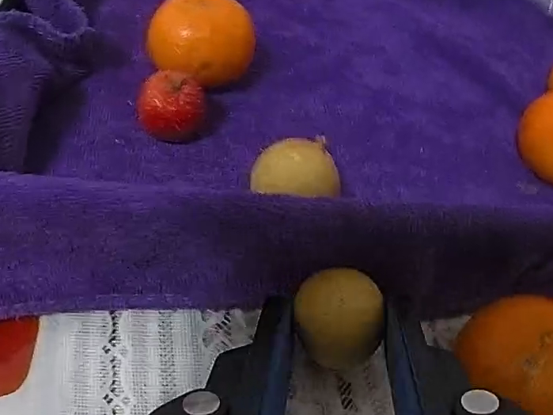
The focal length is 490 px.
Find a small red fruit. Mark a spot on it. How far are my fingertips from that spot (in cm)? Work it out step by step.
Where the fingertips would meet: at (336, 311), depth: about 13.1 cm
Small red fruit: at (173, 106), depth: about 14.2 cm
Ahead = object depth - fingertip depth = 14.2 - 13.1 = 1.1 cm
Right of the fingertips: about -5.0 cm
Down from the fingertips: about -5.9 cm
Total distance = sqrt(ahead^2 + right^2 + down^2) = sqrt(1.1^2 + (-5.0)^2 + (-5.9)^2) = 7.8 cm
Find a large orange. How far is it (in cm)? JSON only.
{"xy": [201, 37], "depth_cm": 15.7}
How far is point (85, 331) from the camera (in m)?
0.110
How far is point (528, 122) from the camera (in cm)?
20.0
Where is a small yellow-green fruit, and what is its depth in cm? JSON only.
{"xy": [339, 316], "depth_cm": 11.1}
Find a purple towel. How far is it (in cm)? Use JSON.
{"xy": [385, 49], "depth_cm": 22.7}
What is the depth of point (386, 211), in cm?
11.6
